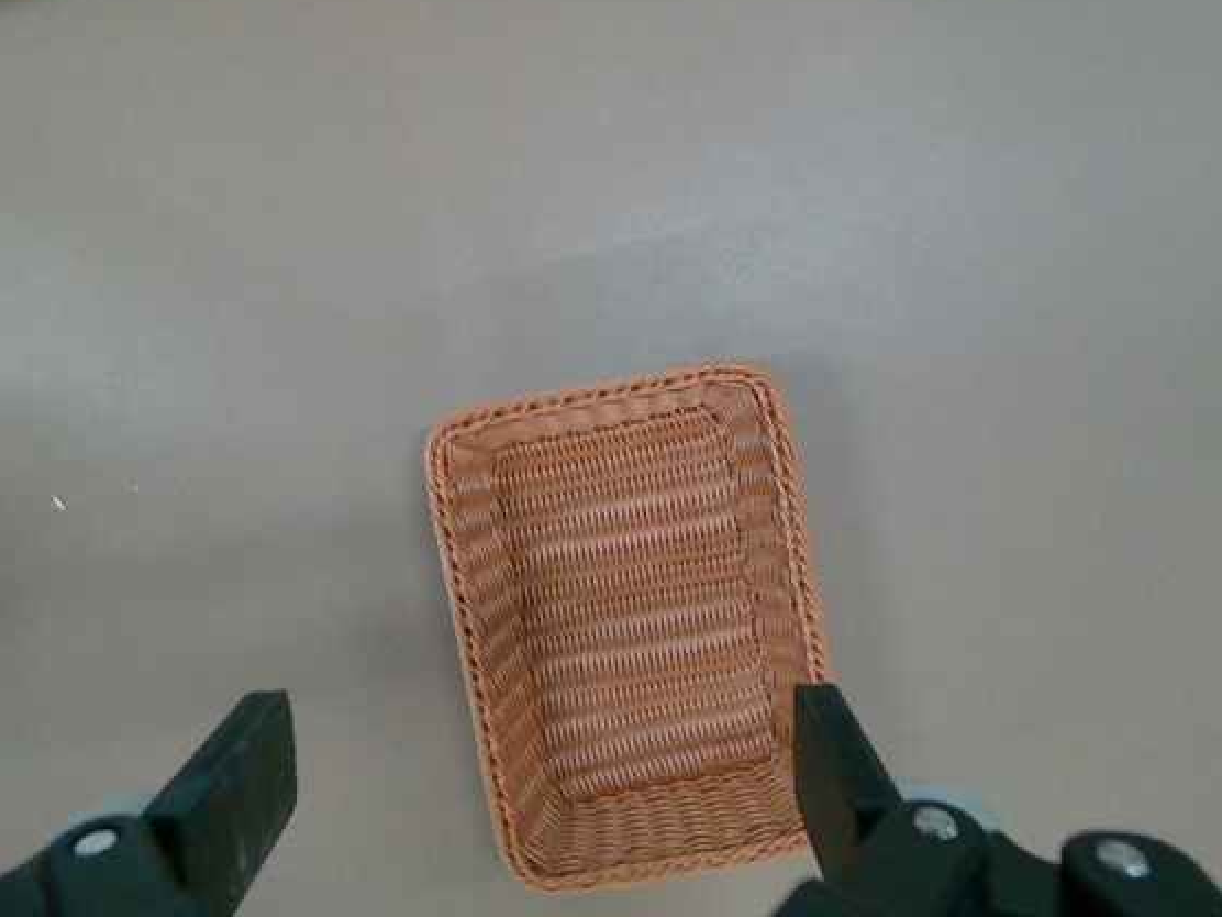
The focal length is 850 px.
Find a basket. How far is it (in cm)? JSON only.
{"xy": [623, 531], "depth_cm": 62.7}
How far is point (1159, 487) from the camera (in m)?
0.611
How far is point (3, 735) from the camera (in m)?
0.654
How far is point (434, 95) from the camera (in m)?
0.621
